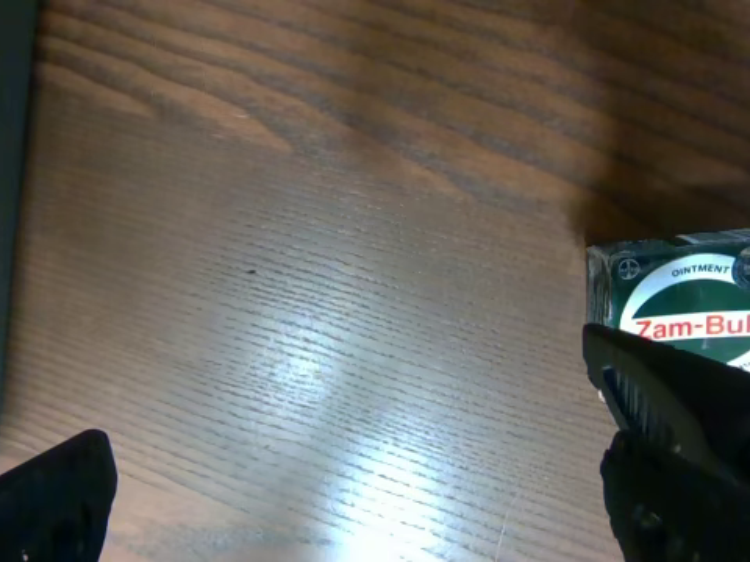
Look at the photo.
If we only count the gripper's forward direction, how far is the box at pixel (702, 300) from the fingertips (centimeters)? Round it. 9 cm
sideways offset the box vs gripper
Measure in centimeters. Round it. 13 cm right
